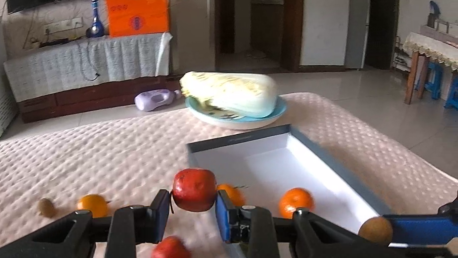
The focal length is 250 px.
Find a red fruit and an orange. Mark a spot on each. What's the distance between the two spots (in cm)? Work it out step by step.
Red fruit: pixel (194, 192), depth ≈ 14.3 cm
Orange: pixel (295, 198), depth ≈ 24.1 cm
Gap across the image ≈ 11.3 cm
Depth gap = 24.1 − 14.3 = 9.8 cm
Straight-line distance = √(gap across the image² + depth gap²) = √(11.3² + 9.8²) = 15.0 cm
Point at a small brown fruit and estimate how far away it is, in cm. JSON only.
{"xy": [376, 230], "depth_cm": 9.9}
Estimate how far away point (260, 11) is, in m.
3.009
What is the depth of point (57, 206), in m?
0.285
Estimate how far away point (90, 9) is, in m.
1.673
